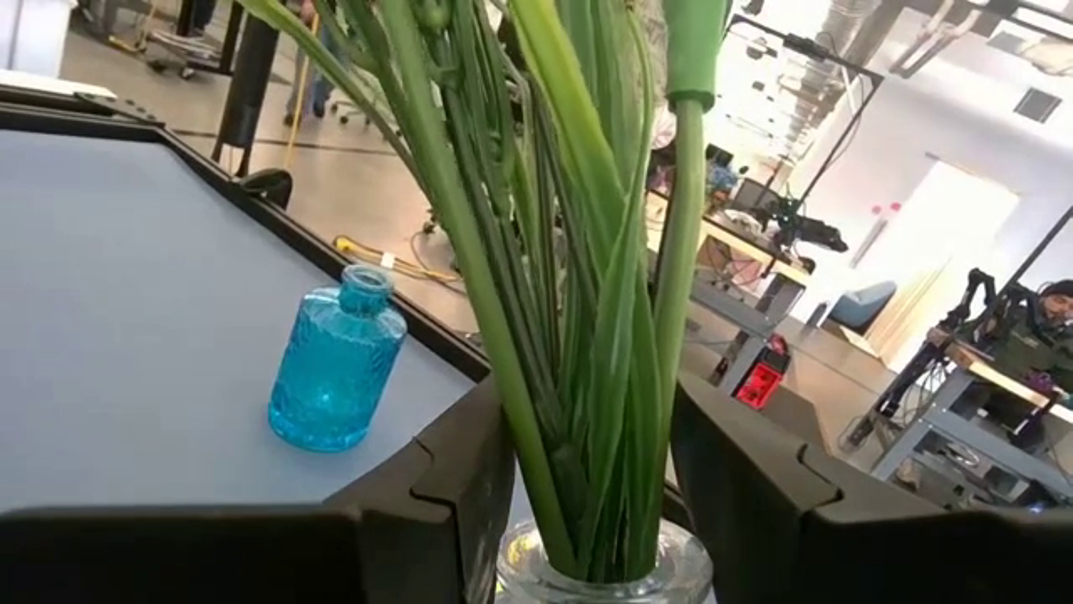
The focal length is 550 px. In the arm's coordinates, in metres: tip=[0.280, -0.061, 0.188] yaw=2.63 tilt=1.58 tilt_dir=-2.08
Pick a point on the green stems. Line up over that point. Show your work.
Green stems: pixel (579, 302)
Going straight down, the gripper lands: below the image
Gap right in the image: about -0.014 m
Gap up in the image: about -0.010 m (measured parallel to the ground, though from here the point appears above the landing spot)
Image right, in the arm's axes = (cos(yaw), sin(yaw)) = (cos(2.63), sin(2.63)) = (-0.872, 0.490)
Image up, in the arm's axes = (-sin(yaw), cos(yaw)) = (-0.490, -0.872)
Move = gap right * image right + gap up * image up = -0.014 * (-0.872, 0.490) + (-0.010) * (-0.490, -0.872) = (0.017, 0.002) m
Goal = tip + move = (0.280, -0.061) + (0.017, 0.002) = (0.297, -0.059) m
Length of the move = sqrt(0.017^2 + 0.002^2) = 0.017 m
Already lined up (within 0.02 m)? 0.017 < 0.02, so yes
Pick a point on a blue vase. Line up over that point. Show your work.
Blue vase: pixel (336, 361)
Going straight down, the gripper lands: below the image
Gap right in the image: about -0.088 m
Gap up in the image: about 0.181 m
Image right, in the arm's axes = (cos(yaw), sin(yaw)) = (cos(2.63), sin(2.63)) = (-0.872, 0.490)
Image up, in the arm's axes = (-sin(yaw), cos(yaw)) = (-0.490, -0.872)
Move = gap right * image right + gap up * image up = -0.088 * (-0.872, 0.490) + 0.181 * (-0.490, -0.872) = (-0.012, -0.201) m
Goal = tip + move = (0.280, -0.061) + (-0.012, -0.201) = (0.268, -0.262) m
Length of the move = sqrt((-0.012)^2 + (-0.201)^2) = 0.201 m
Already lined up (within 0.02 m)? 0.201 >= 0.02, so no
